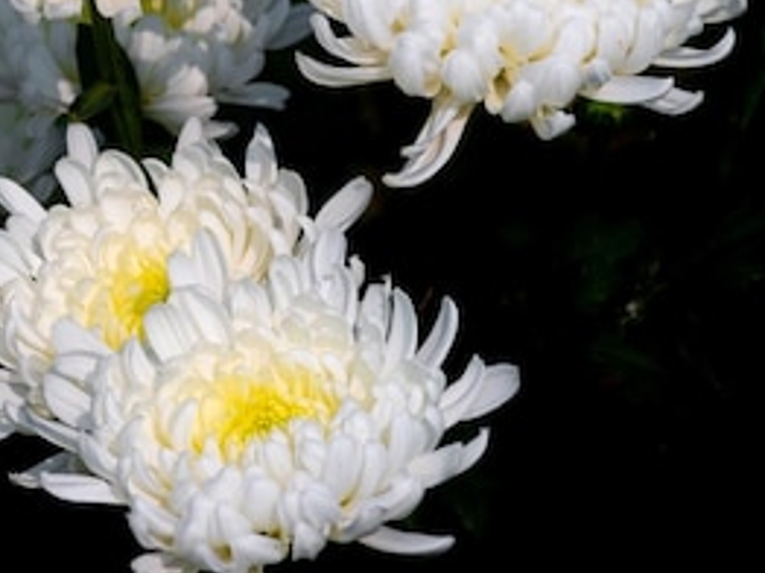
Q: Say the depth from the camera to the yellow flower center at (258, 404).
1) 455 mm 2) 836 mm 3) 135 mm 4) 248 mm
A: 1
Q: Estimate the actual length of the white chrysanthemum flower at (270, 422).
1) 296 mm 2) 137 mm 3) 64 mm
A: 3
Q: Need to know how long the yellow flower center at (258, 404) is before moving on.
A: 18 mm
